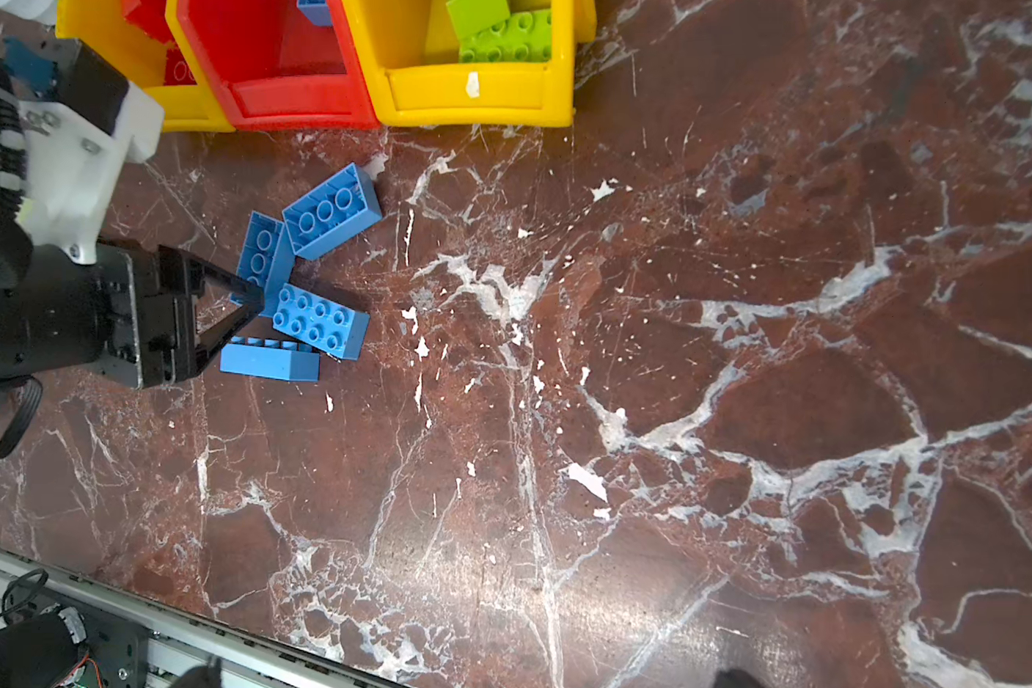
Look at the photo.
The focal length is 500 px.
Measured side to side, is the blue lego at (337, 210) larger than 10 centimeters?
=> no
how far apart the blue lego at (337, 210) and the blue brick at (279, 359)
=> 10.3 centimeters
Which of these two is further from the camera: the yellow bin at (425, 90), the blue brick at (279, 359)?
=> the blue brick
